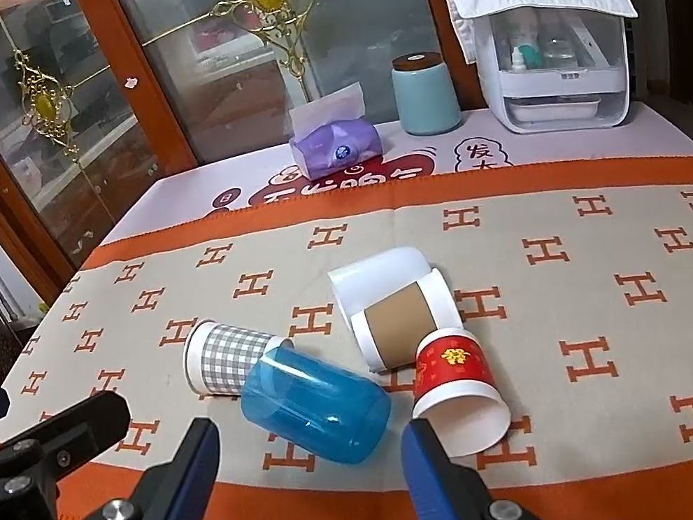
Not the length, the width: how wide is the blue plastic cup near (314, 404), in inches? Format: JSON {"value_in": 2.6}
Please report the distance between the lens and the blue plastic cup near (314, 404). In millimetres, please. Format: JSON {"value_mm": 304}
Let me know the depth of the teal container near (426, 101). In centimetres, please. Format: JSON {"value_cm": 63.3}
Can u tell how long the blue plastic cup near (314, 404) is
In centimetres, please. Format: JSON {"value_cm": 11.1}
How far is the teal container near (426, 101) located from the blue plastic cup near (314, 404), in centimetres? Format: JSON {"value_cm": 56.9}
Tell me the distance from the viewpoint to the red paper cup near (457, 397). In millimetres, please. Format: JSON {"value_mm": 254}
